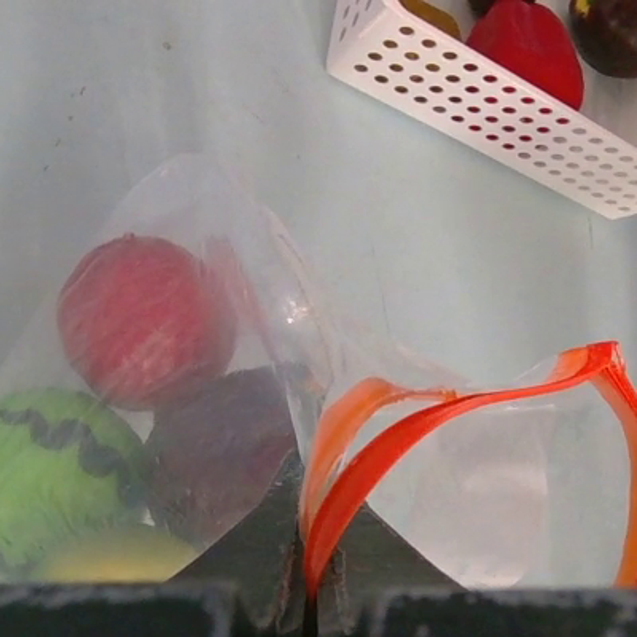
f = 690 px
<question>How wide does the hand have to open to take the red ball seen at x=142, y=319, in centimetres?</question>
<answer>7.7 centimetres</answer>
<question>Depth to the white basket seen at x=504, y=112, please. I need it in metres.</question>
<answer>0.415 metres</answer>
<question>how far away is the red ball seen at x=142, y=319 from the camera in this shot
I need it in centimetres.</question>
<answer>27.9 centimetres</answer>
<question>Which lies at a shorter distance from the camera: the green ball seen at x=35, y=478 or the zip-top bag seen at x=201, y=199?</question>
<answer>the green ball</answer>
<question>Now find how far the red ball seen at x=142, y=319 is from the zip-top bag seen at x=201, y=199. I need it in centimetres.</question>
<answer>12.1 centimetres</answer>
